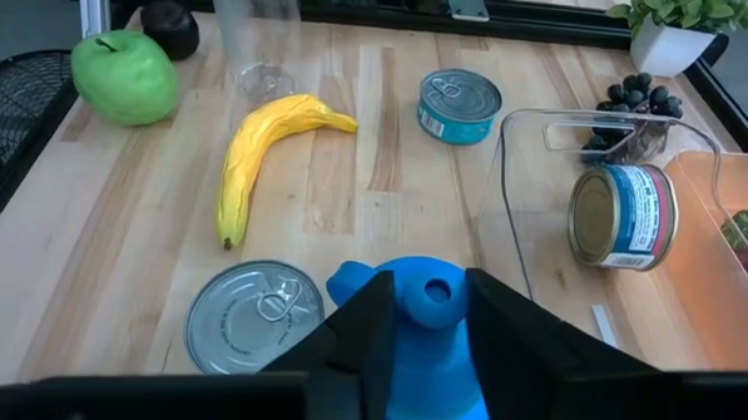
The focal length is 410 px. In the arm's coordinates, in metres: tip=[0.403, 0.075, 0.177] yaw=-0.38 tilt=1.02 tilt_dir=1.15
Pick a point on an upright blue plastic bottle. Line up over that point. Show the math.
Upright blue plastic bottle: at (420, 365)
Going straight down, the gripper lands at: (438, 292)
Gap right in the picture ≈ -0.005 m
Gap up in the picture ≈ -0.018 m
Picture right, in the arm's axes = (cos(yaw), sin(yaw)) = (cos(-0.38), sin(-0.38)) = (0.929, -0.371)
Picture up, in the arm's axes = (-sin(yaw), cos(yaw)) = (0.371, 0.929)
Move = gap right * picture right + gap up * picture up = -0.005 * (0.929, -0.371) + (-0.018) * (0.371, 0.929) = (-0.011, -0.015) m
Goal = tip + move = (0.403, 0.075) + (-0.011, -0.015) = (0.392, 0.060) m
Length of the move = sqrt((-0.011)^2 + (-0.015)^2) = 0.019 m
Lined up already (within 0.02 m)? 0.019 < 0.02, so yes
